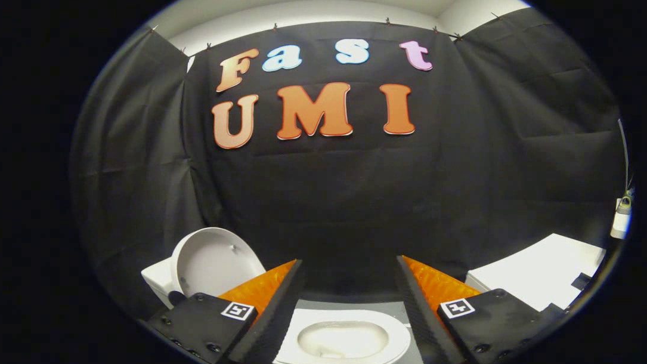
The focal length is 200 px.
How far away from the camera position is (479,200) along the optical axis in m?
0.938

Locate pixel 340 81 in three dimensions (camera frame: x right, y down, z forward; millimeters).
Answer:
(81, -678, 1007)

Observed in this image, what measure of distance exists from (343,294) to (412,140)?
1202 mm

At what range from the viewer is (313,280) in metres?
1.120

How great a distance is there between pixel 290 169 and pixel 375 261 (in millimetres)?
789

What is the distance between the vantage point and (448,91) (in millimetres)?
939

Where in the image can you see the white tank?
(154,278)

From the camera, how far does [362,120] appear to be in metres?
1.013

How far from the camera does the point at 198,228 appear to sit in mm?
1069

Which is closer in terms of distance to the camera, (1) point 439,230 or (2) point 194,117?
(1) point 439,230

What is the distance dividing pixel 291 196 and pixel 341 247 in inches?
17.31

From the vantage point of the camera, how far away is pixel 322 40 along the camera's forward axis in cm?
100.3

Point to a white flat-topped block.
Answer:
(539, 274)

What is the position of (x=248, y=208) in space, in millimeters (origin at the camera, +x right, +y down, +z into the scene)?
(-469, 185, 1151)

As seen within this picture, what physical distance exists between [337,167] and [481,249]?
118.2cm

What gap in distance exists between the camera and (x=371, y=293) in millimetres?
1068

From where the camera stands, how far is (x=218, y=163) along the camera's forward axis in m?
1.149
